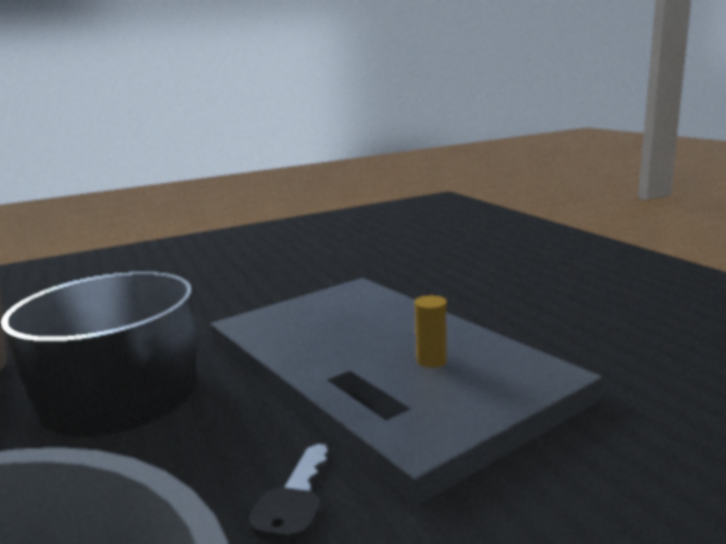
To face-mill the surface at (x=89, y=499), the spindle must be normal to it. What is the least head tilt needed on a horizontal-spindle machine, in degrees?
about 7°
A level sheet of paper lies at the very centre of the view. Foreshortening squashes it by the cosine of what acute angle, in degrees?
about 71°
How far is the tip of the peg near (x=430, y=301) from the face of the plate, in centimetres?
about 2.8 cm
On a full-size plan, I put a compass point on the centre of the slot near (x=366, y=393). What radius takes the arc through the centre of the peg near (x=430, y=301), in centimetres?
about 3.8 cm
